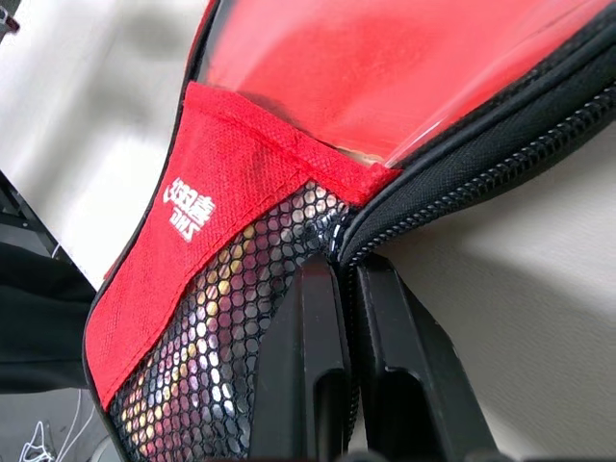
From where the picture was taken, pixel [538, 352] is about 9.1 centimeters away.
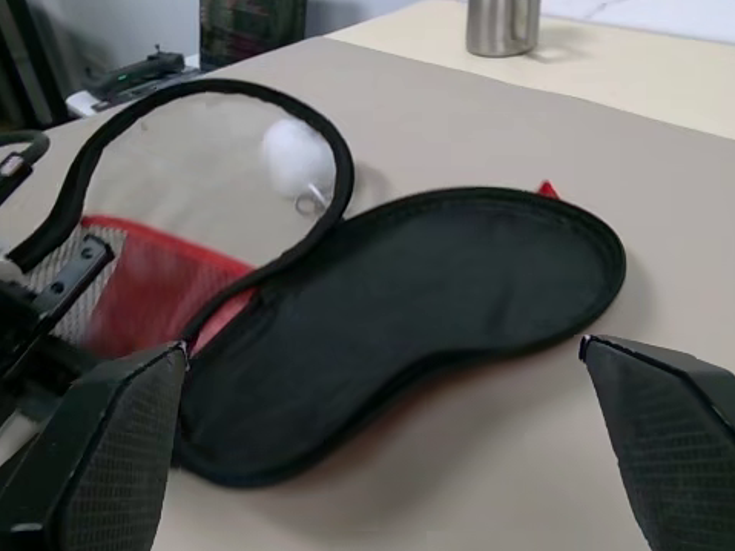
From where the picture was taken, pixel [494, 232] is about 36.9 centimeters away.
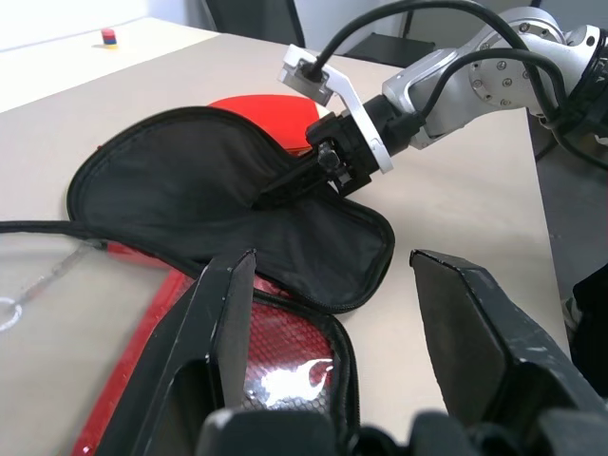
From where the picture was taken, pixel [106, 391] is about 20.0 centimeters away.
